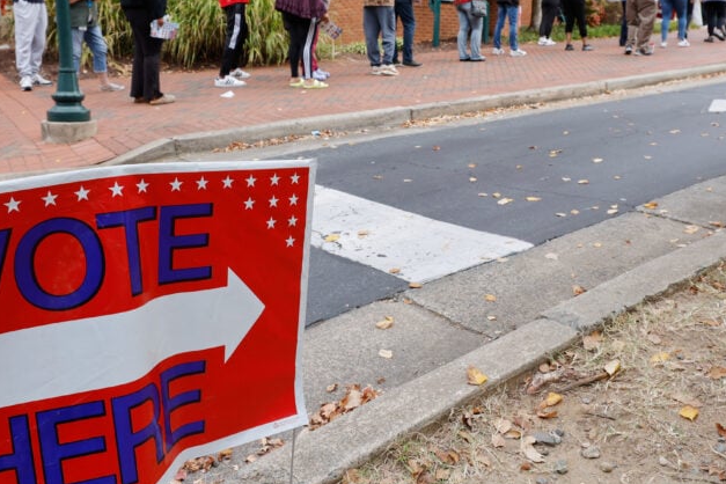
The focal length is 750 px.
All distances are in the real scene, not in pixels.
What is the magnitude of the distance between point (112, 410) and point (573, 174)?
4954mm

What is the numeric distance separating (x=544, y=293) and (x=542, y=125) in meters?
4.63

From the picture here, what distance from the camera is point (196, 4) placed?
1153 cm

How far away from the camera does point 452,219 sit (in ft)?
16.4

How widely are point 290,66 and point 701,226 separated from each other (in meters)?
7.68

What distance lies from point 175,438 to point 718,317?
253 cm

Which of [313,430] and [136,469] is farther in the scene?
[313,430]

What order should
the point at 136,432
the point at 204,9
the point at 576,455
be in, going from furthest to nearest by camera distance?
1. the point at 204,9
2. the point at 576,455
3. the point at 136,432

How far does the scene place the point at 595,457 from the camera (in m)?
2.58

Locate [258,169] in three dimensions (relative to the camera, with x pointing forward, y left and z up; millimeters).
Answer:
(2049, 288, 203)

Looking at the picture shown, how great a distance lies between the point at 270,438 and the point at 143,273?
1.13 m

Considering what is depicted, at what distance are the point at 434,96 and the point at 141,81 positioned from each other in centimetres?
356

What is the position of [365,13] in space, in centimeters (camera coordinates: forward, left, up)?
(1115, -4, 352)

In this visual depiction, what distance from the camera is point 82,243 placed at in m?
1.72

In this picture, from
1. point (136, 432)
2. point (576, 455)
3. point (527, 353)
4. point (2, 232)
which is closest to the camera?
point (2, 232)

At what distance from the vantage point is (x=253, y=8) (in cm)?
1184

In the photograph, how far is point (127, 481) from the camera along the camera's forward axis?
1895 millimetres

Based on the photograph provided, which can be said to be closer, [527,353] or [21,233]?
[21,233]

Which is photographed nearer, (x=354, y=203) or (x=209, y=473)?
(x=209, y=473)

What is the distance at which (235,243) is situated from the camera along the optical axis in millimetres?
2036

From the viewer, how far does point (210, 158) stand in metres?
6.39

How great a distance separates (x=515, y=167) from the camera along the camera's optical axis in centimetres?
633

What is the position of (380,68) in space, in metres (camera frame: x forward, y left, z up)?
(11.64, -0.28, 2.77)
